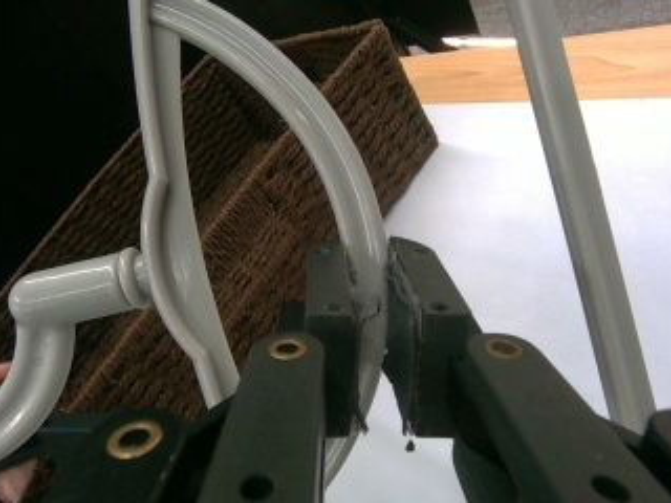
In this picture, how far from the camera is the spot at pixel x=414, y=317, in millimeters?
85
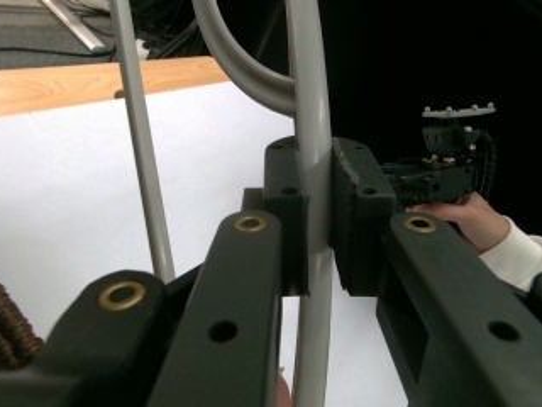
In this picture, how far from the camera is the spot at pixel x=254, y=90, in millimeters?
127
